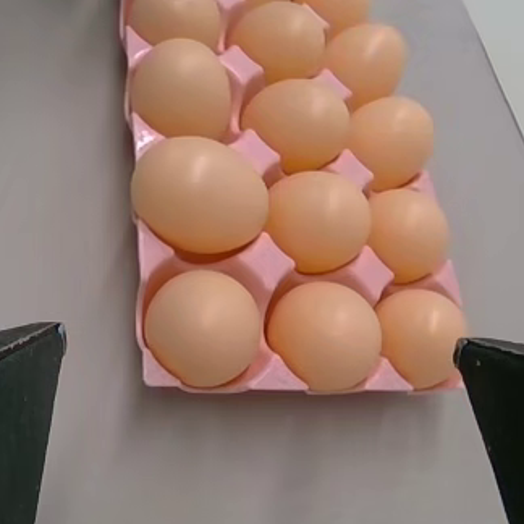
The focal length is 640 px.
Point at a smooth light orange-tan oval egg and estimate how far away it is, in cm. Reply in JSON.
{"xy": [422, 322], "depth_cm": 23.4}
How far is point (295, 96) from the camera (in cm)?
25.5
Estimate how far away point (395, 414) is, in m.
0.261
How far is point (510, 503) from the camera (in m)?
0.091
